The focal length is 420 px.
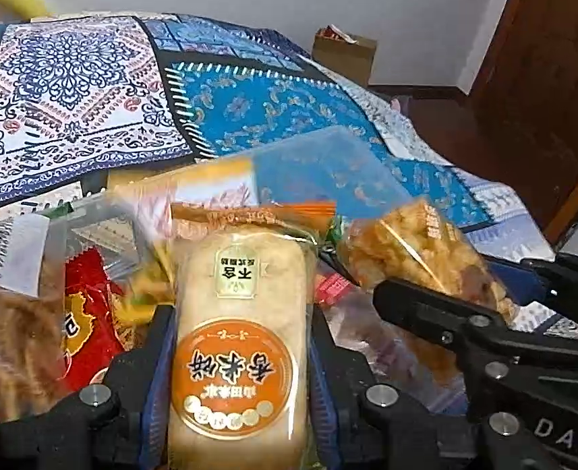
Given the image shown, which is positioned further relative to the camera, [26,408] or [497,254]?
[497,254]

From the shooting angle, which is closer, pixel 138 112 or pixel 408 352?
pixel 408 352

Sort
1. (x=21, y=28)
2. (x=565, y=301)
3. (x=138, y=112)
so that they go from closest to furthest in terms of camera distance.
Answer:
1. (x=565, y=301)
2. (x=138, y=112)
3. (x=21, y=28)

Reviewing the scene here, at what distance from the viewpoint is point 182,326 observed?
0.10 m

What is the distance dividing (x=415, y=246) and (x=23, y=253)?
14.7cm

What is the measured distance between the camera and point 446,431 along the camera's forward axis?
7.4cm

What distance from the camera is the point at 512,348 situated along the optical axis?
108mm

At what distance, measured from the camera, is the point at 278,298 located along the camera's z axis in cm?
10.7

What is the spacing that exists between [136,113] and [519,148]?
1944mm

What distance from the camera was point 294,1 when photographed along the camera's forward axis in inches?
49.69

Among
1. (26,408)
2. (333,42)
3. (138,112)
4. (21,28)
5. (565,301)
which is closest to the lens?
(26,408)

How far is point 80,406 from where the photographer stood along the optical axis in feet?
0.23

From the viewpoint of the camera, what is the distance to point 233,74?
40.1 centimetres

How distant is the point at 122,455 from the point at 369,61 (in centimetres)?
128.8

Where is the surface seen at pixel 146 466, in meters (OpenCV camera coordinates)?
(-0.026, 0.046, 0.068)

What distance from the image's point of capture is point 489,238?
0.35 m

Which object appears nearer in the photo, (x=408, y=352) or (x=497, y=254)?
(x=408, y=352)

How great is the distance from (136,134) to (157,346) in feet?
0.82

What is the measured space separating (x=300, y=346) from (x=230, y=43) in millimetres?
452

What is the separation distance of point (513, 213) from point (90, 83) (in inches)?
17.19

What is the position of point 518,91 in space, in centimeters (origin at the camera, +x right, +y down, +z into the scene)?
(112.8, -66.2, 169.4)

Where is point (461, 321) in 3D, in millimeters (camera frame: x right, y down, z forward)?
(59, 29, 130)

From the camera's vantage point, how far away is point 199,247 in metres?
0.12
